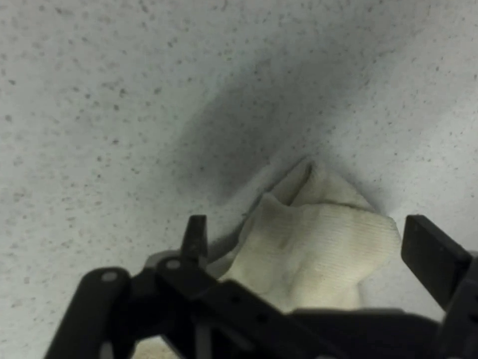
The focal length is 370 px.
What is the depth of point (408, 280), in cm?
31.9
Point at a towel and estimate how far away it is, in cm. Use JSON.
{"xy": [316, 240], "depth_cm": 19.3}
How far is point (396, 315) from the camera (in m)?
0.095
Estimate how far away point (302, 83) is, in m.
0.172
